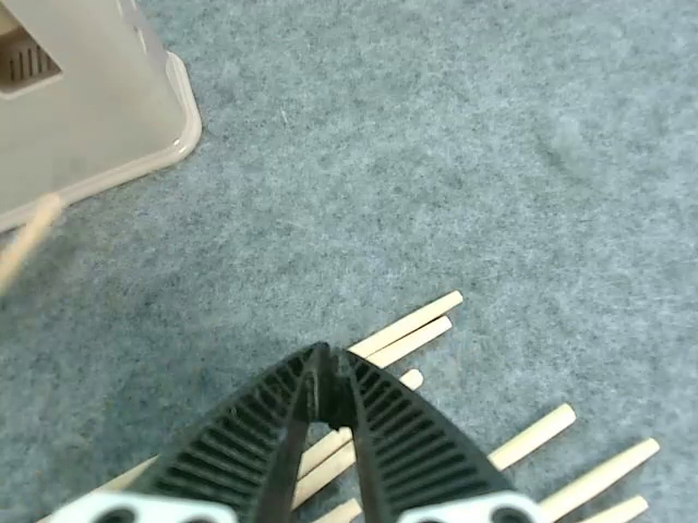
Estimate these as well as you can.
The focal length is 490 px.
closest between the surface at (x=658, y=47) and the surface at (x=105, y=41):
the surface at (x=105, y=41)
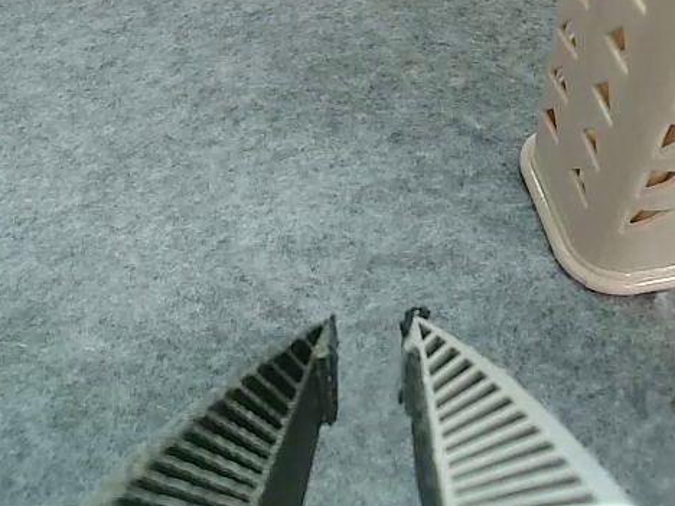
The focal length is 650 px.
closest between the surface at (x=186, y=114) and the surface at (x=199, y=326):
the surface at (x=199, y=326)
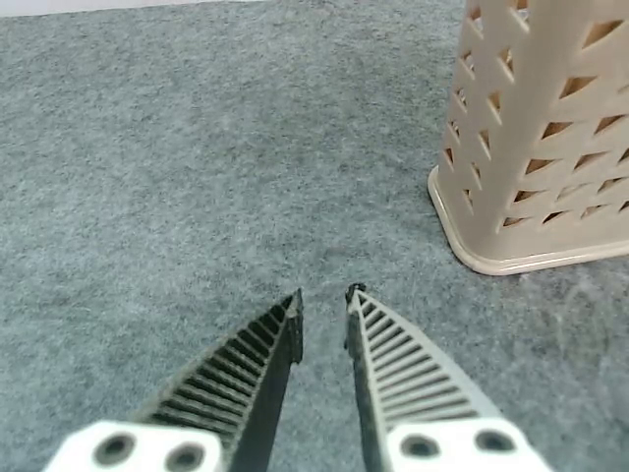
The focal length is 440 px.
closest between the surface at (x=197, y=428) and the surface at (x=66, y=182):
the surface at (x=197, y=428)
